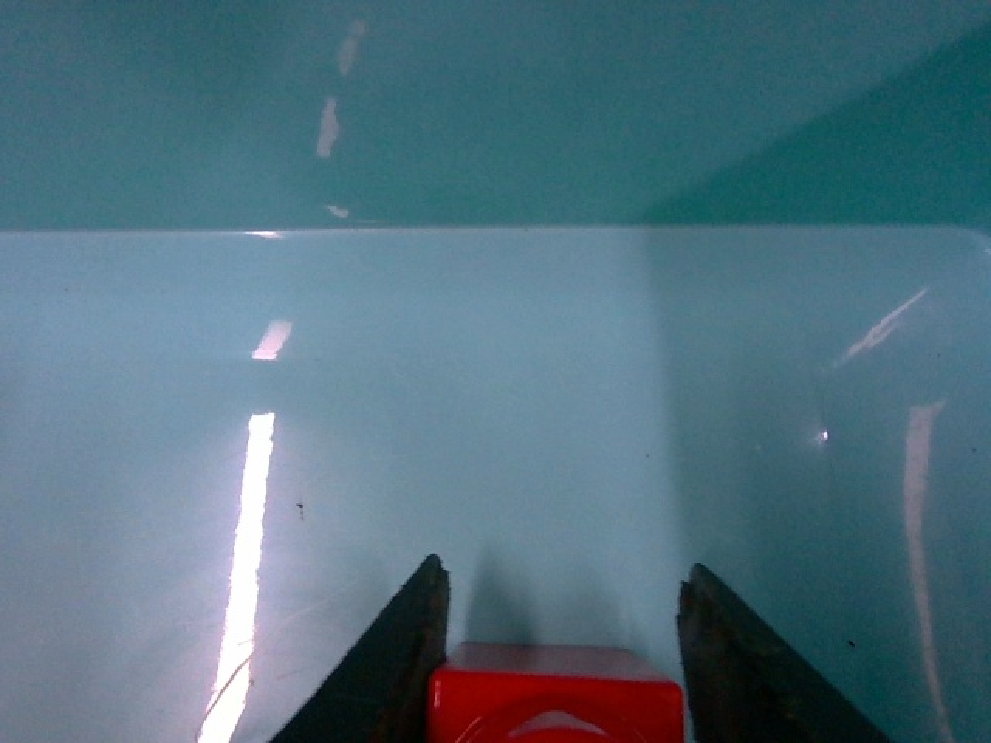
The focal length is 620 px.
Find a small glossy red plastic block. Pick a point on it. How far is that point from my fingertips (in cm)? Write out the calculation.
Where the fingertips would meet: pixel (556, 526), depth ≈ 10.1 cm
Small glossy red plastic block: pixel (493, 692), depth ≈ 7.8 cm
Forward = object depth − fingertip depth = 7.8 − 10.1 = -2.3 cm
Right of the fingertips ≈ -1.0 cm
Down from the fingertips ≈ 1.6 cm
Total distance = √(forward² + right² + down²) = √((-2.3)² + (-1.0)² + 1.6²) = 3.0 cm
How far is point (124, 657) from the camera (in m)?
0.111
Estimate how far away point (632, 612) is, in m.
0.110
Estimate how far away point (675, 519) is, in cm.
11.4
